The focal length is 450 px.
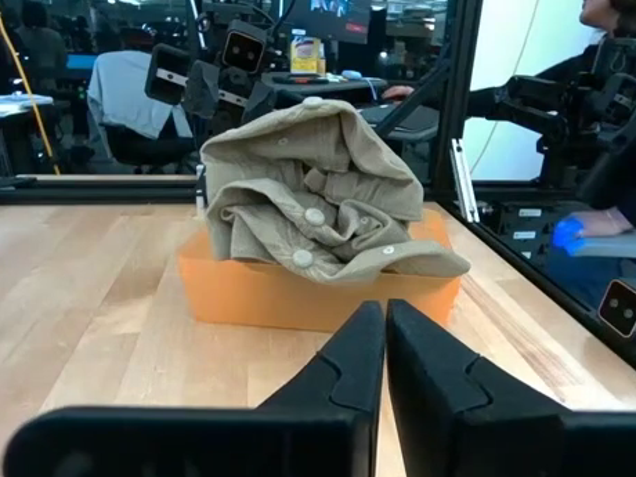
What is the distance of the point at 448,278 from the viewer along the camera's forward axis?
38.5 centimetres

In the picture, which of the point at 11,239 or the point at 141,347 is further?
the point at 11,239

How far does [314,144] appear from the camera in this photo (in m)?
0.40

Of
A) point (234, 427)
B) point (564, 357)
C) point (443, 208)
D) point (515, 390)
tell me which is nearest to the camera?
point (234, 427)

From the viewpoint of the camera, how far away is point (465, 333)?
1.360 ft

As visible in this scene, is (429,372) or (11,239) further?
(11,239)

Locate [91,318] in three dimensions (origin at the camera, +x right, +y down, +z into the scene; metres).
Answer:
(-0.207, 0.074, 0.421)

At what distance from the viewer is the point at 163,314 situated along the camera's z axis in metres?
0.43

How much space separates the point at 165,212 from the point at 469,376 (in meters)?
0.68

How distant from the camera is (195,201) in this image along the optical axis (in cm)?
77.1

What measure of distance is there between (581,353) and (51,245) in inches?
23.62

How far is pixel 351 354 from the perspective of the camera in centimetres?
7.4

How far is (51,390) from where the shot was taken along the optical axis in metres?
0.34

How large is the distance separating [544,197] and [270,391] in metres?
0.76

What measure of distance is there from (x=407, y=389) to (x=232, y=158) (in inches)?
13.83

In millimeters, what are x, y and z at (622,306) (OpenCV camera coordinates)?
(289, 64, 404)

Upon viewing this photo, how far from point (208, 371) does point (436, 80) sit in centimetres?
60.9

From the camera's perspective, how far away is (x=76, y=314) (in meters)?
0.43

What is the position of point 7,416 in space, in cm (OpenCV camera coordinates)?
(-21.0, 12.1, 31.2)

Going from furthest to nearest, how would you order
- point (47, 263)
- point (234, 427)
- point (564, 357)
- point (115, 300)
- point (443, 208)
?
point (443, 208)
point (47, 263)
point (115, 300)
point (564, 357)
point (234, 427)

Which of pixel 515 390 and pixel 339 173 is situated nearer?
pixel 515 390

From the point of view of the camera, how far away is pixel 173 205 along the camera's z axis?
730 millimetres

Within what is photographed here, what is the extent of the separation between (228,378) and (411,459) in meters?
0.29
